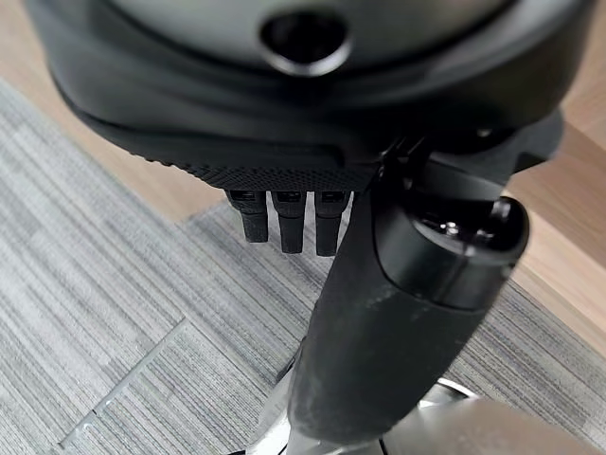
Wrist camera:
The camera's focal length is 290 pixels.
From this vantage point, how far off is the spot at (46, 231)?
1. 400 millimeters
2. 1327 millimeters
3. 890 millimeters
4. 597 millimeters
4. 597 millimeters
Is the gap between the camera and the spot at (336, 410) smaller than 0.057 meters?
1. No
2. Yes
1. No
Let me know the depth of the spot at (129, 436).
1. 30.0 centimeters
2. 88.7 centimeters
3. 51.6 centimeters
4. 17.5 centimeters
3. 51.6 centimeters
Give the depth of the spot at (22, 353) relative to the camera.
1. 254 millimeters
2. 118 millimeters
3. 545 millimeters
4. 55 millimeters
3. 545 millimeters
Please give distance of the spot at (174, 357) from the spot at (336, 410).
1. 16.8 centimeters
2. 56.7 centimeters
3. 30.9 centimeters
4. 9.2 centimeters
2. 56.7 centimeters
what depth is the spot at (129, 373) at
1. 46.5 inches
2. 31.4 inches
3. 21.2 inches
3. 21.2 inches
